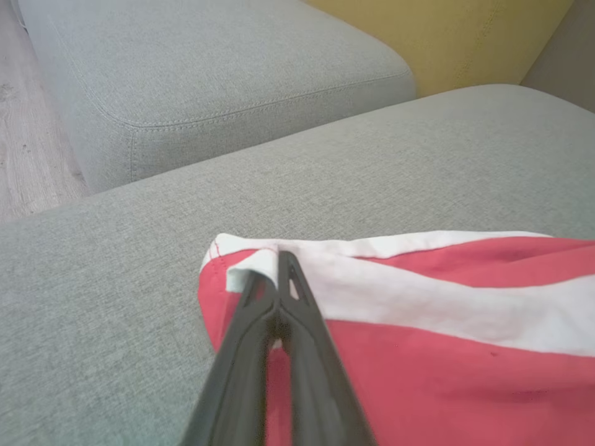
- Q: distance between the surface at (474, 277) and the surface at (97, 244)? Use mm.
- 203 millimetres
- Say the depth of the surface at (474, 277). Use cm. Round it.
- 15 centimetres
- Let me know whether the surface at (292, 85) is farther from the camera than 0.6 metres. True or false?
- false
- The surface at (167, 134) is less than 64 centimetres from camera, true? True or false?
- true
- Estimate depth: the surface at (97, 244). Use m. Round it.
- 0.16 metres
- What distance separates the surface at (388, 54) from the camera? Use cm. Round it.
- 55 centimetres
